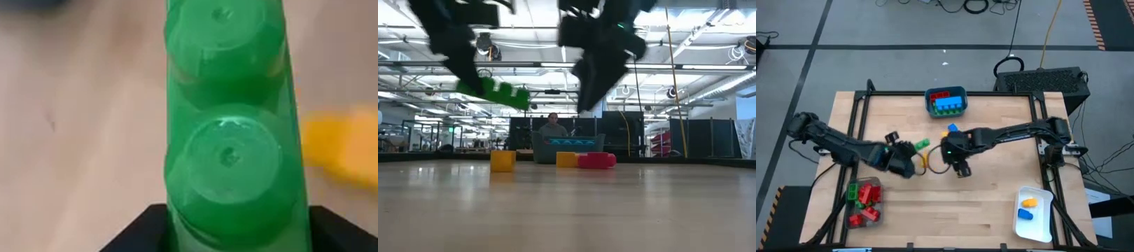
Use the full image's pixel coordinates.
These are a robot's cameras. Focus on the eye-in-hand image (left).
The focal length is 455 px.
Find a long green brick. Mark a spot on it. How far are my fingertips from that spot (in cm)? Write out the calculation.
Where the fingertips would meet: pixel (235, 234), depth ≈ 11.0 cm
Long green brick: pixel (228, 108), depth ≈ 8.6 cm
Forward = object depth - fingertip depth = 8.6 - 11.0 = -2.4 cm
Right of the fingertips ≈ -0.3 cm
Down from the fingertips ≈ -2.8 cm
Distance = sqrt(forward^2 + right^2 + down^2) = sqrt((-2.4)^2 + (-0.3)^2 + (-2.8)^2) = 3.7 cm
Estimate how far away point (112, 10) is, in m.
0.298
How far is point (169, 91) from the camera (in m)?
0.100
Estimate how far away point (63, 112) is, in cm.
29.5
